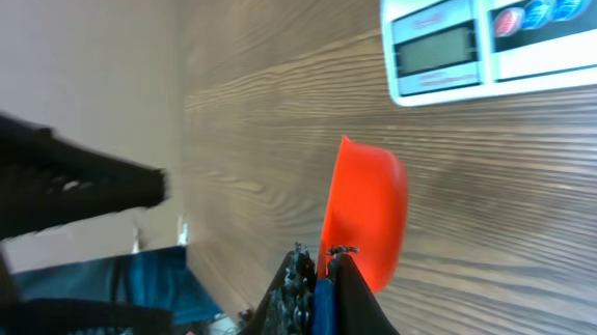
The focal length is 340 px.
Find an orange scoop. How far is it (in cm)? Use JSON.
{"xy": [365, 212], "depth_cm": 11.6}
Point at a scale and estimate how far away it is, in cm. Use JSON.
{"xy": [504, 28], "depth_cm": 18.4}
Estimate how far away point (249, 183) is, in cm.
51.0
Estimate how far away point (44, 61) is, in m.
0.682
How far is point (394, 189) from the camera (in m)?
0.121
